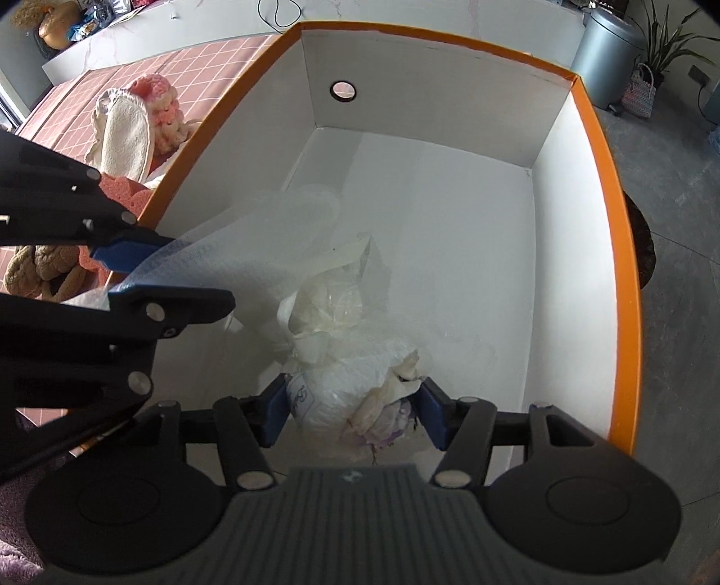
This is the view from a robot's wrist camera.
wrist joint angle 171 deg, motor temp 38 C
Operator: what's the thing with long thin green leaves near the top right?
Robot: It's a plant.
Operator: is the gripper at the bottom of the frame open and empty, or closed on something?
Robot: It's closed on a crumpled white bundle.
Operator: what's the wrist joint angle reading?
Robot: 171 deg
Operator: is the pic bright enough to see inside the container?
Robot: Yes, the inside of the container is lit well enough to see clearly.
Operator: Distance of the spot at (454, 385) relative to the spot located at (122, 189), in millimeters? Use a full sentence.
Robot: Between the spot located at (122, 189) and the spot at (454, 385), the distance is 261 mm.
